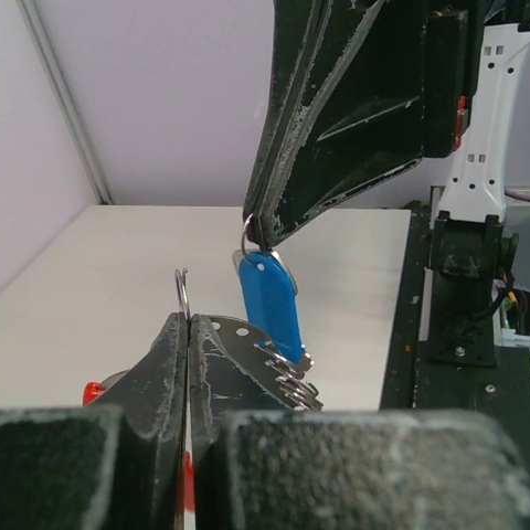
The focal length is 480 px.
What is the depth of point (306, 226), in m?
0.85
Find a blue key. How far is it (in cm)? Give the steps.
Pixel: (271, 300)
Edge pixels: (247, 312), (296, 302)
Span in the image = √((296 − 247)² + (312 − 302)²) = 50 px
Physical span ≈ 1.7 cm
Depth = focal length × physical span ÷ span in the image = 480 × 1.7 ÷ 50 = 16.3 cm
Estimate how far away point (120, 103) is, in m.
1.00
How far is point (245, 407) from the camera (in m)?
0.08
